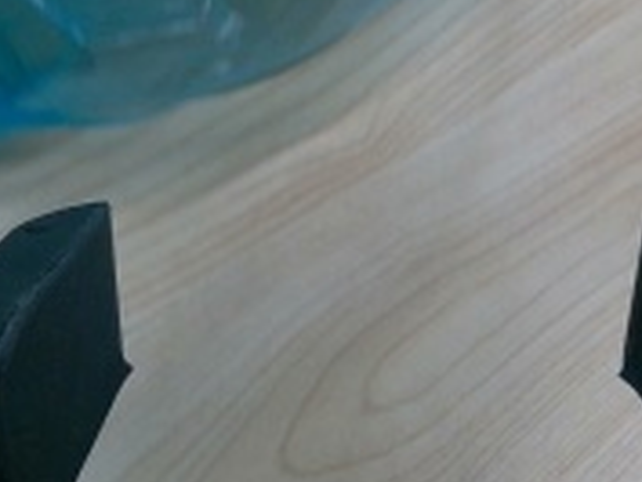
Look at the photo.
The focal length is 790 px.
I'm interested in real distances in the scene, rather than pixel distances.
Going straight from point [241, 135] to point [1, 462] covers 5.5 in.
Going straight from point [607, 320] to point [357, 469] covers 2.7 in.
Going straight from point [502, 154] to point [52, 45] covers 4.4 in.
